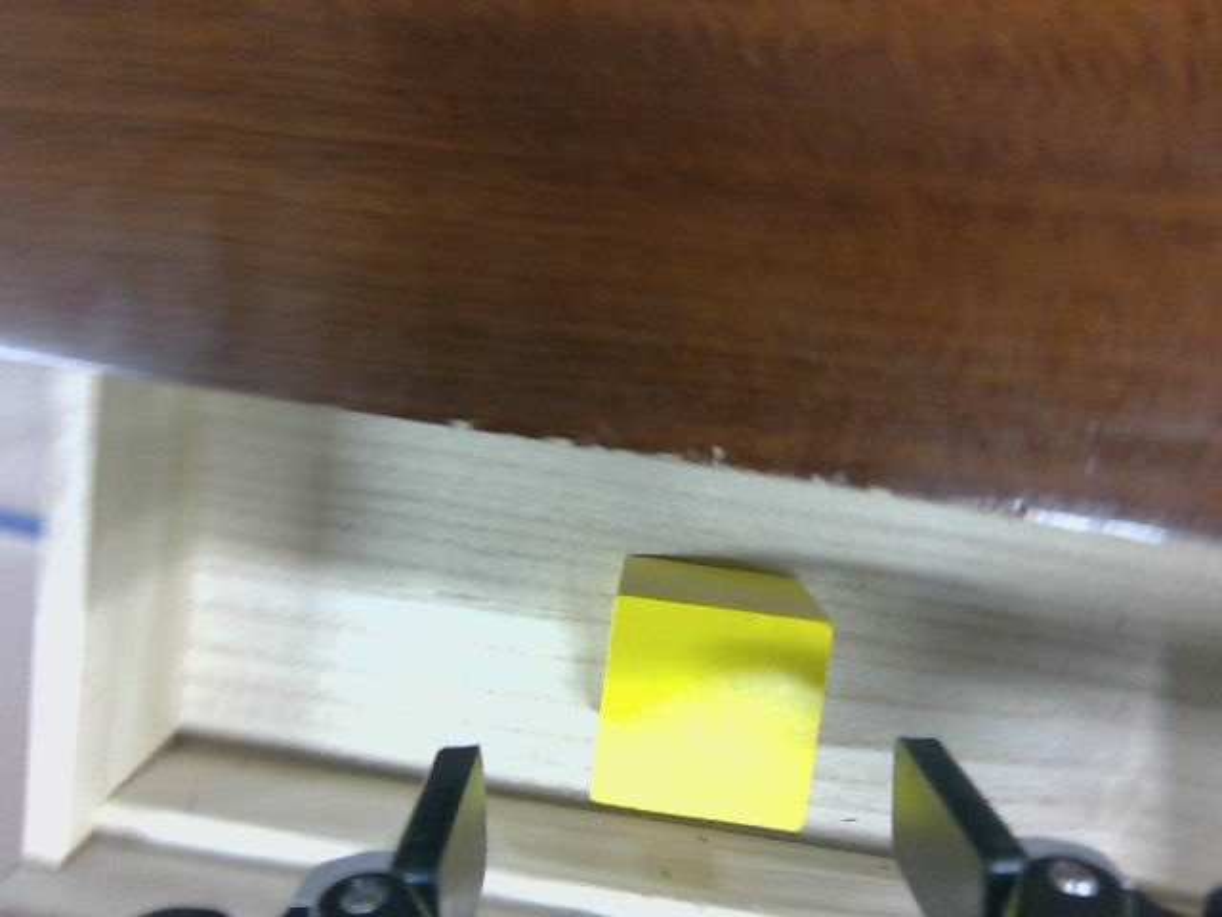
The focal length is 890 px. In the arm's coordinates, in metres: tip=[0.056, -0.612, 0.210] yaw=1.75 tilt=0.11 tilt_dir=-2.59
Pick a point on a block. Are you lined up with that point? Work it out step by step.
Block: pixel (718, 654)
Going straight down, the gripper lands at: (680, 718)
Offset right in the image: about 0.009 m
Offset up in the image: about 0.015 m
Image right, in the arm's axes = (cos(yaw), sin(yaw)) = (cos(1.75), sin(1.75)) = (-0.178, 0.984)
Image up, in the arm's axes = (-sin(yaw), cos(yaw)) = (-0.984, -0.178)
Move = offset right * image right + offset up * image up = 0.009 * (-0.178, 0.984) + 0.015 * (-0.984, -0.178) = (-0.016, 0.006) m
Target = tip + move = (0.056, -0.612) + (-0.016, 0.006) = (0.040, -0.606) m
Distance to move = sqrt((-0.016)^2 + 0.006^2) = 0.017 m
Lined up (within 0.02 m)? 0.017 < 0.02, so yes
